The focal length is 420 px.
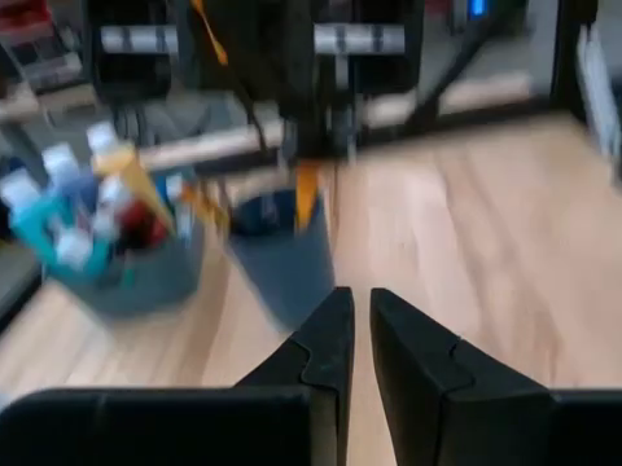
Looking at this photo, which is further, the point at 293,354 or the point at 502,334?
the point at 502,334

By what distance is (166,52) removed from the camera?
0.802 feet

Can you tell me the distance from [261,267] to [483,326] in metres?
0.188

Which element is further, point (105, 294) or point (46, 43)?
point (46, 43)

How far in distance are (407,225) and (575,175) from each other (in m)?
0.205

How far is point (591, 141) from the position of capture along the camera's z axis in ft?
1.696

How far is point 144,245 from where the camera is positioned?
0.439 meters

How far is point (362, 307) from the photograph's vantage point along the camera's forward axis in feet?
1.281

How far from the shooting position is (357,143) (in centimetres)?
63.2

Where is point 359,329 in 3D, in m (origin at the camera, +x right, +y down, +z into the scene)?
(0.043, 0.085, 0.368)

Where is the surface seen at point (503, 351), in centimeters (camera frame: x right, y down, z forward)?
(14.9, 9.2, 31.6)

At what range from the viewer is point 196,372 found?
0.375m

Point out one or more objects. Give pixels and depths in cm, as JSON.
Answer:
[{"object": "bottles", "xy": [82, 181], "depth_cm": 43.8}, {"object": "dark blue cup", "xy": [283, 253], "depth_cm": 30.0}]

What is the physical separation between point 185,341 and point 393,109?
1.696 ft

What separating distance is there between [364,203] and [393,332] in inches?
17.85

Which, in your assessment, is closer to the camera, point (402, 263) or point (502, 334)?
point (502, 334)

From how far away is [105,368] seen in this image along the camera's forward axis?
16.02 inches

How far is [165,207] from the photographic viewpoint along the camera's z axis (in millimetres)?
544
